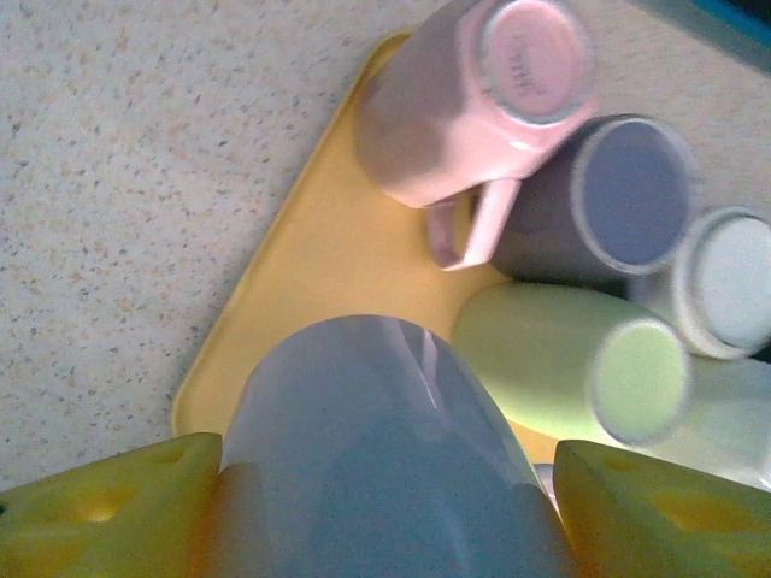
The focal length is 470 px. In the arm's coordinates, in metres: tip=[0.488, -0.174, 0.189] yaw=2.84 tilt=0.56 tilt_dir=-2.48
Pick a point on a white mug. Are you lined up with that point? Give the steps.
White mug: pixel (723, 283)
Spot straight below the gripper: (391, 460)
Gap right in the picture ~ 0.211 m
Gap up in the picture ~ 0.033 m
Picture right, in the arm's axes = (cos(yaw), sin(yaw)) = (cos(2.84), sin(2.84)) = (-0.955, 0.297)
Picture up, in the arm's axes = (-sin(yaw), cos(yaw)) = (-0.297, -0.955)
Move = gap right * picture right + gap up * picture up = 0.211 * (-0.955, 0.297) + 0.033 * (-0.297, -0.955) = (-0.211, 0.031) m
Goal = tip + move = (0.488, -0.174) + (-0.211, 0.031) = (0.277, -0.143) m
Distance to move = sqrt((-0.211)**2 + 0.031**2) = 0.213 m
Lined up (within 0.02 m)? 0.213 >= 0.02, so no
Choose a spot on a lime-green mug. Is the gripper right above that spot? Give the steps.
Lime-green mug: pixel (554, 355)
Spot straight below the gripper: (391, 460)
Gap right in the picture ~ 0.104 m
Gap up in the picture ~ 0.002 m
Picture right, in the arm's axes = (cos(yaw), sin(yaw)) = (cos(2.84), sin(2.84)) = (-0.955, 0.297)
Picture up, in the arm's axes = (-sin(yaw), cos(yaw)) = (-0.297, -0.955)
Move = gap right * picture right + gap up * picture up = 0.104 * (-0.955, 0.297) + 0.002 * (-0.297, -0.955) = (-0.100, 0.029) m
Goal = tip + move = (0.488, -0.174) + (-0.100, 0.029) = (0.388, -0.145) m
Distance to move = sqrt((-0.100)**2 + 0.029**2) = 0.104 m
Lined up (within 0.02 m)? 0.104 >= 0.02, so no
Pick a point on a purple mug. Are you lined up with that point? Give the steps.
Purple mug: pixel (596, 193)
Spot straight below the gripper: (391, 460)
Gap right in the picture ~ 0.125 m
Gap up in the picture ~ 0.075 m
Picture right, in the arm's axes = (cos(yaw), sin(yaw)) = (cos(2.84), sin(2.84)) = (-0.955, 0.297)
Picture up, in the arm's axes = (-sin(yaw), cos(yaw)) = (-0.297, -0.955)
Move = gap right * picture right + gap up * picture up = 0.125 * (-0.955, 0.297) + 0.075 * (-0.297, -0.955) = (-0.142, -0.034) m
Goal = tip + move = (0.488, -0.174) + (-0.142, -0.034) = (0.346, -0.208) m
Distance to move = sqrt((-0.142)**2 + (-0.034)**2) = 0.146 m
Lined up (within 0.02 m)? 0.146 >= 0.02, so no
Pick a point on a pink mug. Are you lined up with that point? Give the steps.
Pink mug: pixel (464, 108)
Spot straight below the gripper: (391, 460)
Gap right in the picture ~ 0.049 m
Gap up in the picture ~ 0.097 m
Picture right, in the arm's axes = (cos(yaw), sin(yaw)) = (cos(2.84), sin(2.84)) = (-0.955, 0.297)
Picture up, in the arm's axes = (-sin(yaw), cos(yaw)) = (-0.297, -0.955)
Move = gap right * picture right + gap up * picture up = 0.049 * (-0.955, 0.297) + 0.097 * (-0.297, -0.955) = (-0.076, -0.078) m
Goal = tip + move = (0.488, -0.174) + (-0.076, -0.078) = (0.412, -0.252) m
Distance to move = sqrt((-0.076)**2 + (-0.078)**2) = 0.109 m
Lined up (within 0.02 m)? 0.109 >= 0.02, so no
